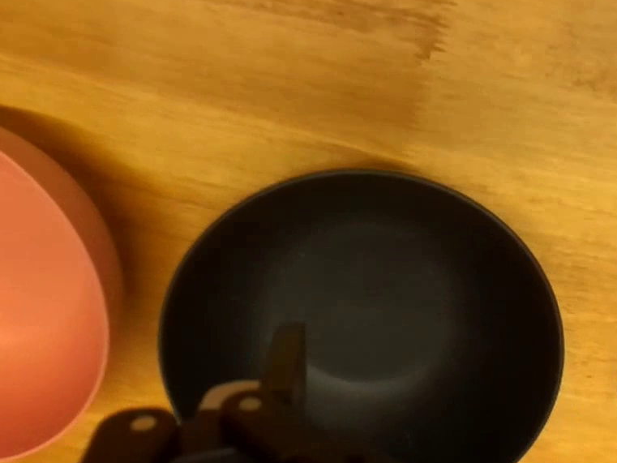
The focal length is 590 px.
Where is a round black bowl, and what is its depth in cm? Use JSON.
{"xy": [362, 253], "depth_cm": 30.1}
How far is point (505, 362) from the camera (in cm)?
29.5
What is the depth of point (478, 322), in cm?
30.3
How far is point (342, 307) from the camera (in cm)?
31.4
